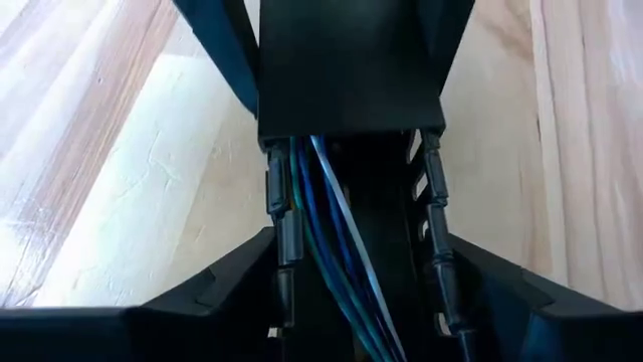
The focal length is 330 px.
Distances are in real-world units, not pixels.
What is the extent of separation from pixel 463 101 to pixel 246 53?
13.9 cm

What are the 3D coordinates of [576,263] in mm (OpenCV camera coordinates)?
(121, 38, 154)

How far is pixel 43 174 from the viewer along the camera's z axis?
18.6 cm

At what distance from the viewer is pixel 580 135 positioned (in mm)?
179

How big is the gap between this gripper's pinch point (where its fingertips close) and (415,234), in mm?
20

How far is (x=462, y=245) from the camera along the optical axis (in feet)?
0.291

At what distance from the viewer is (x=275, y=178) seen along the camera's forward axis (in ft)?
0.307

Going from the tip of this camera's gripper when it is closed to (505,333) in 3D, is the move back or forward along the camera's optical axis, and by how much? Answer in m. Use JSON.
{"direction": "back", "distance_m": 0.045}

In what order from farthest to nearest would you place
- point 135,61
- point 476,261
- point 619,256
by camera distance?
point 135,61 → point 619,256 → point 476,261

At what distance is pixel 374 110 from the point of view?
10.1 centimetres

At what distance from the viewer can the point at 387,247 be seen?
11.2 centimetres

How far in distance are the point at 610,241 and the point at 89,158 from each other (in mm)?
282

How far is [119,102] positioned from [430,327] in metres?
0.214

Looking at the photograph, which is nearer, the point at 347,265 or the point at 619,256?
the point at 347,265

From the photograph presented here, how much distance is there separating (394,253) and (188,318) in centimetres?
7.9

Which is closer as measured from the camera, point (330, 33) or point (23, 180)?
point (330, 33)

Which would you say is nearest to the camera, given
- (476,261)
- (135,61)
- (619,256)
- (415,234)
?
(476,261)

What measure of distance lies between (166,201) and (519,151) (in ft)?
0.640

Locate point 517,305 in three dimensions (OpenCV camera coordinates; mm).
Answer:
(37, 23, 61)

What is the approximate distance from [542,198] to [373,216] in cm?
10.9

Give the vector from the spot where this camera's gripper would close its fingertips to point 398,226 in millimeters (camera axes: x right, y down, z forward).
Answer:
(16, -4, 5)

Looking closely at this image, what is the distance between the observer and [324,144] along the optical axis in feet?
0.338

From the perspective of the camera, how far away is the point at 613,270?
5.99 inches

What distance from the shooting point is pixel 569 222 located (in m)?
0.162

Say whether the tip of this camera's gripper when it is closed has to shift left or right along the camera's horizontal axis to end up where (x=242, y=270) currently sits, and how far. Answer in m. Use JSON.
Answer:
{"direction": "left", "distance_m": 0.028}

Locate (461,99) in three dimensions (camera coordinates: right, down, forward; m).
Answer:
(0.081, -0.050, 0.192)
